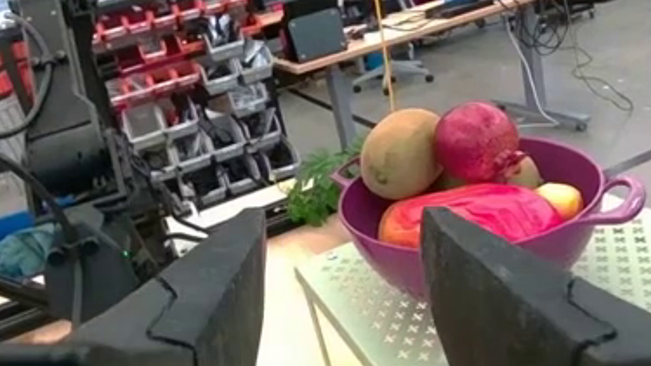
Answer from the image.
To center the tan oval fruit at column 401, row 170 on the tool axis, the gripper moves 5.9 cm right and 8.8 cm down.
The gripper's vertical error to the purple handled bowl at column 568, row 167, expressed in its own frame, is 8.4 cm down.
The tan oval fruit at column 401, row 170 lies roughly 24.6 cm from the fingertips.
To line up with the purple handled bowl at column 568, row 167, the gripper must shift right.
